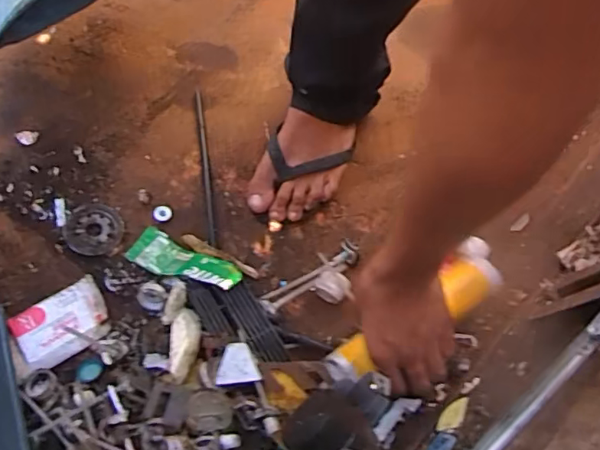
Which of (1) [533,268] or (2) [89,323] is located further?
(1) [533,268]

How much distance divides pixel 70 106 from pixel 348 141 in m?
0.361

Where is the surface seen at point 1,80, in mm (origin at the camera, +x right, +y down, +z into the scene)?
(-393, -190, 695)

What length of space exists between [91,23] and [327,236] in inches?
17.75

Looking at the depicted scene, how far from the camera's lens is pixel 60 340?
54.6cm

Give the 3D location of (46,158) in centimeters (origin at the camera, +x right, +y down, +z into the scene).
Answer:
(-31.0, -8.2, 65.0)

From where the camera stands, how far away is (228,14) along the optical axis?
786 mm

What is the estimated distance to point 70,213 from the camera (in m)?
0.622

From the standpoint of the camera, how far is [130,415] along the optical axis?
48.8 centimetres

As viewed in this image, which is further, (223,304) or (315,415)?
(223,304)

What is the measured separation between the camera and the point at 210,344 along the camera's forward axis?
1.801ft

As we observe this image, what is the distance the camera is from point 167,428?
49.0cm

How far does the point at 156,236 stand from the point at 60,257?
0.356 feet

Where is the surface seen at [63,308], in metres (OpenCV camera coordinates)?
(-0.248, 0.088, 0.560)

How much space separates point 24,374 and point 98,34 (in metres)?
0.470

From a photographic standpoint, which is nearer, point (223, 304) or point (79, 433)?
point (79, 433)

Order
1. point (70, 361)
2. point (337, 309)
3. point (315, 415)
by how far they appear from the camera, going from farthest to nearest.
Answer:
point (337, 309) > point (70, 361) > point (315, 415)

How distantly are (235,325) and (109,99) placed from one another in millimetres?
353

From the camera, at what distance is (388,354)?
498 millimetres

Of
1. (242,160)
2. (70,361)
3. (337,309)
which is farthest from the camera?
(242,160)

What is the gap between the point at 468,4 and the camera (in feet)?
0.765

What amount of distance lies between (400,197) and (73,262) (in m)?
0.401

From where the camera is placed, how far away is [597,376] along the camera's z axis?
17.74 inches
